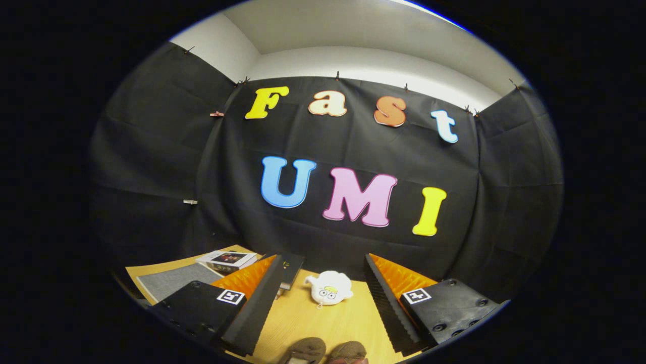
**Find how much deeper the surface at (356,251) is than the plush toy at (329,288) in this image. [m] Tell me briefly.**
0.345 metres more distance.

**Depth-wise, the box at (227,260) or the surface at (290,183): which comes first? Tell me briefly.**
Should be the box at (227,260).

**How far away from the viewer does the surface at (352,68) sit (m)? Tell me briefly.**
It's 0.971 metres away.

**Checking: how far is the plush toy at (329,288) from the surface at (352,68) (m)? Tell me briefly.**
Somewhere around 1.585 metres.

